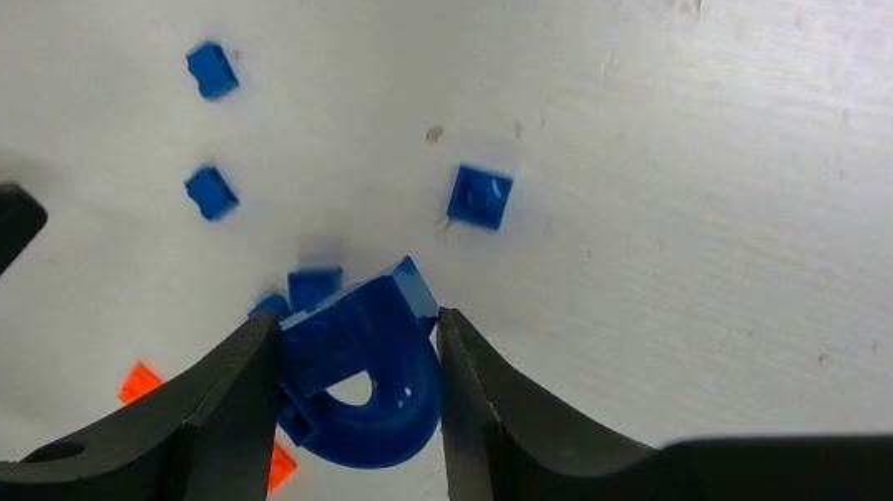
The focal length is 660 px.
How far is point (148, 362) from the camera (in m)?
0.24
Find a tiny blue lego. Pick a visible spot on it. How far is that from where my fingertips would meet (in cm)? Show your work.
Where the fingertips would meet: at (360, 325), depth ≈ 14.9 cm
Tiny blue lego: at (482, 193), depth ≈ 18.9 cm
Ahead = object depth − fingertip depth = 18.9 − 14.9 = 4.0 cm
Right of the fingertips ≈ 3.4 cm
Down from the fingertips ≈ -3.3 cm
Distance = √(ahead² + right² + down²) = √(4.0² + 3.4² + (-3.3)²) = 6.2 cm
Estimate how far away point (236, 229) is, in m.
0.22
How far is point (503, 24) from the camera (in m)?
0.19
